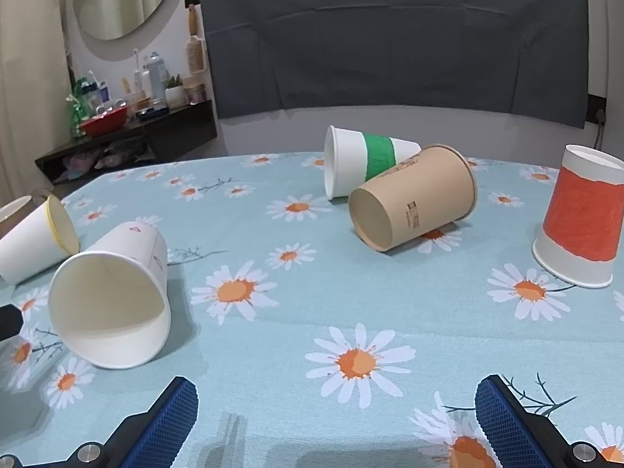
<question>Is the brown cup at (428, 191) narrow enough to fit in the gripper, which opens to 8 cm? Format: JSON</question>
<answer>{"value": true}</answer>
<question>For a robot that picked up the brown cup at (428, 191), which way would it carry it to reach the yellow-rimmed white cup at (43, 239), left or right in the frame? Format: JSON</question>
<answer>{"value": "left"}</answer>
